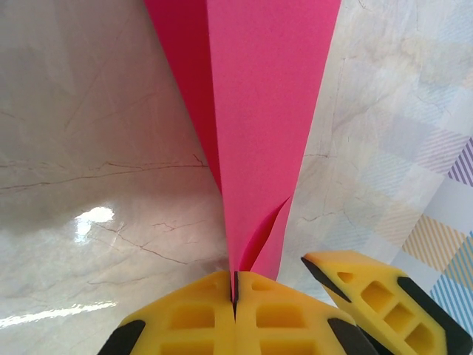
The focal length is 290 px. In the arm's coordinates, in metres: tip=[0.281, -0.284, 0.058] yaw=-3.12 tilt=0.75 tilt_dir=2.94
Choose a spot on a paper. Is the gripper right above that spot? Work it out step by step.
Paper: pixel (247, 59)
Going straight down, the gripper lands at: (167, 225)
Offset right in the image ≈ 0.037 m
Offset up in the image ≈ 0.058 m
Image right, in the arm's axes = (cos(yaw), sin(yaw)) = (cos(-3.12), sin(-3.12)) = (-1.000, -0.022)
Image up, in the arm's axes = (-sin(yaw), cos(yaw)) = (0.022, -1.000)
Move = offset right · image right + offset up · image up = 0.037 · (-1.000, -0.022) + 0.058 · (0.022, -1.000) = (-0.036, -0.059) m
New position = tip + move = (0.281, -0.284) + (-0.036, -0.059) = (0.245, -0.343) m
Distance to move = √((-0.036)² + (-0.059)²) = 0.069 m
Lined up (within 0.02 m)? 0.069 ≥ 0.02, so no
